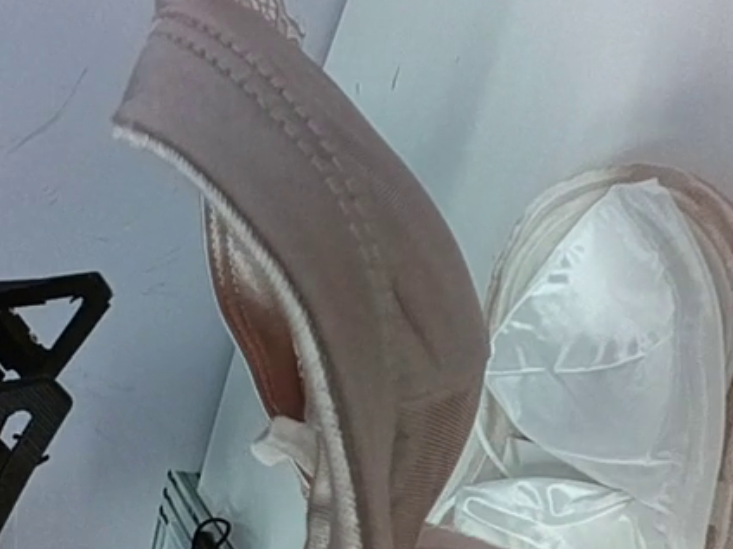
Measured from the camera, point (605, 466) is 10 in away.
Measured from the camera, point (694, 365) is 9 in away.
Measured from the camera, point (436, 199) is 18 in away.
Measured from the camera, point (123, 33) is 21 in away.
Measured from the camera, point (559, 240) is 12 in away.
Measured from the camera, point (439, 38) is 20 in away.
